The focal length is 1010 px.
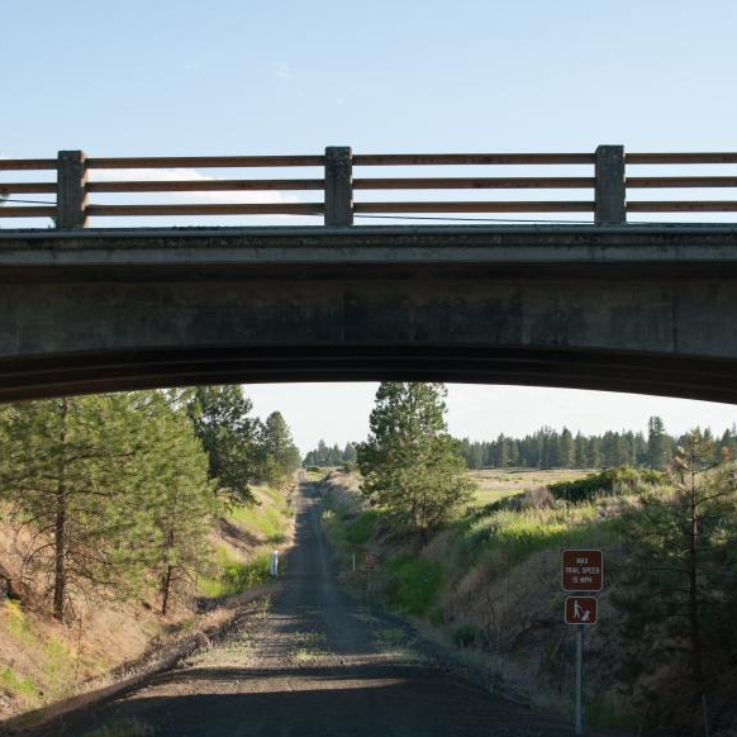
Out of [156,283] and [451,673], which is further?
[451,673]

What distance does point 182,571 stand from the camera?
4163 cm

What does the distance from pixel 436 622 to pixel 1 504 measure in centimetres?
1586

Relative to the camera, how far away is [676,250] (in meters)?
12.2

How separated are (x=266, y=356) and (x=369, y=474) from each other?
1820 inches

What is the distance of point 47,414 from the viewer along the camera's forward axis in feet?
90.7

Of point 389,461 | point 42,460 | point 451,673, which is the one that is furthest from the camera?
point 389,461

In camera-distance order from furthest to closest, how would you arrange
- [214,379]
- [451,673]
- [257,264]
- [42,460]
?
1. [42,460]
2. [451,673]
3. [214,379]
4. [257,264]

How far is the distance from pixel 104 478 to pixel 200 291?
662 inches

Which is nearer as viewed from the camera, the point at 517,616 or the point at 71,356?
the point at 71,356

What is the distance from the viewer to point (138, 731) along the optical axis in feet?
44.0

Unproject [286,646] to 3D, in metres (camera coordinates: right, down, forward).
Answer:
(-2.26, 7.70, 27.58)

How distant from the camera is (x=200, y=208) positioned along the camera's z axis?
12.4 m

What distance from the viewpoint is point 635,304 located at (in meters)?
12.9

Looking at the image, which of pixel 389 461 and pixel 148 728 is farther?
pixel 389 461

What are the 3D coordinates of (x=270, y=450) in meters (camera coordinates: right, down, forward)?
(-6.74, 5.60, 69.13)

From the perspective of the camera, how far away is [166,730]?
13860 mm

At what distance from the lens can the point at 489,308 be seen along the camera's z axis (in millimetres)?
13043

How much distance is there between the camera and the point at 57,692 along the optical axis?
24.5 m

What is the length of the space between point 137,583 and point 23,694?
761 centimetres

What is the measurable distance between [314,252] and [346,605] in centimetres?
3412

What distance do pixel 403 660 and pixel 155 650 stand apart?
12.1 metres

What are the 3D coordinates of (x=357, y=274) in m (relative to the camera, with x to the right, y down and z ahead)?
(-0.14, -1.17, 12.75)
